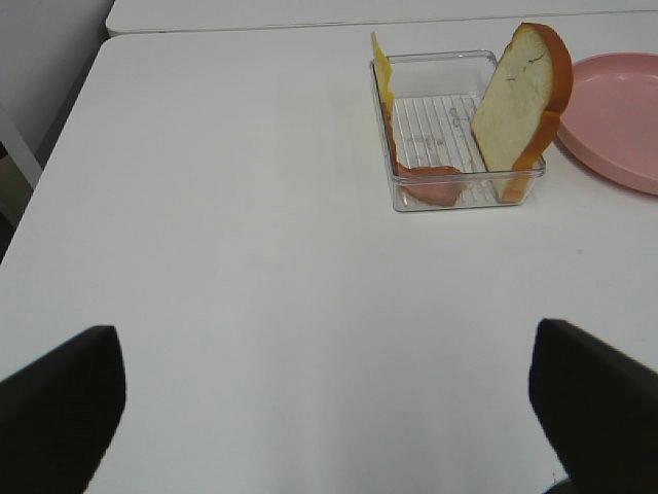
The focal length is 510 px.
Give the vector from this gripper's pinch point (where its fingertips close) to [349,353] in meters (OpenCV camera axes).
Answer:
(0.017, 0.066, 0.264)

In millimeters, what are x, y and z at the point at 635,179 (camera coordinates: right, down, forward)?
(284, -41, 472)

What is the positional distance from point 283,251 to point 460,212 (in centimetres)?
16.9

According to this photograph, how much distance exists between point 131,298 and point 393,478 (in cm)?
24.5

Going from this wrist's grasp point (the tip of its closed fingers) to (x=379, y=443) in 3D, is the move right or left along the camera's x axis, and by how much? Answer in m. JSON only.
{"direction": "right", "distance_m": 0.035}

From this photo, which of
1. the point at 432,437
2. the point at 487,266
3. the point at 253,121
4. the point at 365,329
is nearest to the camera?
the point at 432,437

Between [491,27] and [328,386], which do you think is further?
[491,27]

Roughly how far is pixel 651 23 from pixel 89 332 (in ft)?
2.612

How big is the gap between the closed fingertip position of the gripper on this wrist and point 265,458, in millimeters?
253

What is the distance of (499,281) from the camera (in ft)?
1.392

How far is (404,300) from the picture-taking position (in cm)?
41.4

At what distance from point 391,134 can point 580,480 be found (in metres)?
0.407

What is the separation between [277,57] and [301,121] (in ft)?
0.441

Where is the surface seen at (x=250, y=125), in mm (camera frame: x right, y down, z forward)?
(-85, -110, 562)

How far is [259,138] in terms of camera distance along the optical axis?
0.548 meters

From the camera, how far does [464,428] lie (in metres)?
0.348

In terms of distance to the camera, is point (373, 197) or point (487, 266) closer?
point (487, 266)

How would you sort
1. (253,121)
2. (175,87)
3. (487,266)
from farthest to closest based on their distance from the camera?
1. (175,87)
2. (253,121)
3. (487,266)

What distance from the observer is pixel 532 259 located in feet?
1.435

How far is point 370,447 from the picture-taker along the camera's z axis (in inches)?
13.42

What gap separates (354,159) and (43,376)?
0.450 metres

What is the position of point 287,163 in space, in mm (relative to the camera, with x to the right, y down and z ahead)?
(-41, -63, 522)

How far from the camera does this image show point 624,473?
8.9 cm

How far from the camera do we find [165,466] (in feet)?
1.102

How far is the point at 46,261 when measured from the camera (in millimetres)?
447

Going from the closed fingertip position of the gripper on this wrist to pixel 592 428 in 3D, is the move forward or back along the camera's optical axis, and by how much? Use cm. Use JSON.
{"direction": "back", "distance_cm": 2.3}

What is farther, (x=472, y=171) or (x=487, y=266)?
(x=472, y=171)
